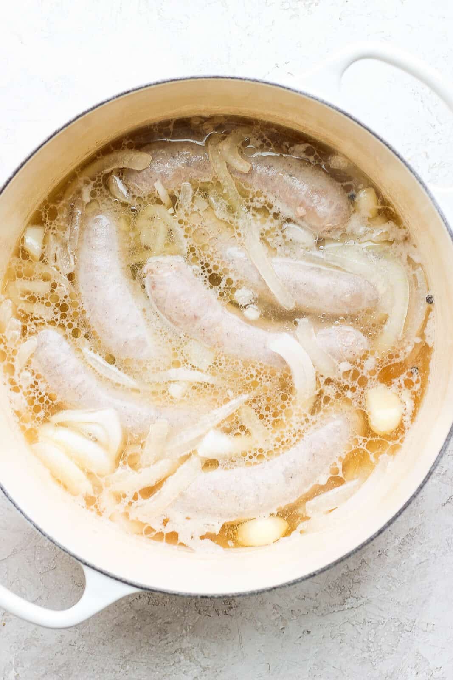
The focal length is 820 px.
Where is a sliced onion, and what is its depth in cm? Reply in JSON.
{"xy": [246, 226], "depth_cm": 44.9}
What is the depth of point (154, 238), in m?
0.45
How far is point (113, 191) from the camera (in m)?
0.45
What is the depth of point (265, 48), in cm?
43.5
